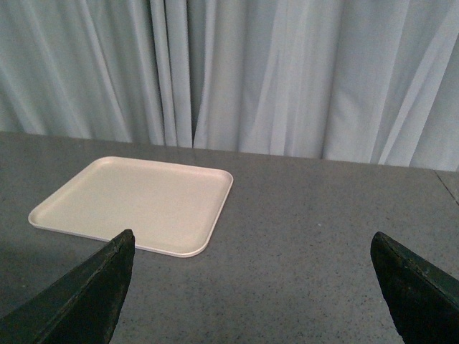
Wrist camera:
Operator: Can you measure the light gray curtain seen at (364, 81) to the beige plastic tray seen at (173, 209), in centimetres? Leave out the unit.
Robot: 40.9
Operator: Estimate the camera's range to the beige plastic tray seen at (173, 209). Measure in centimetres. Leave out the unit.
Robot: 49.6
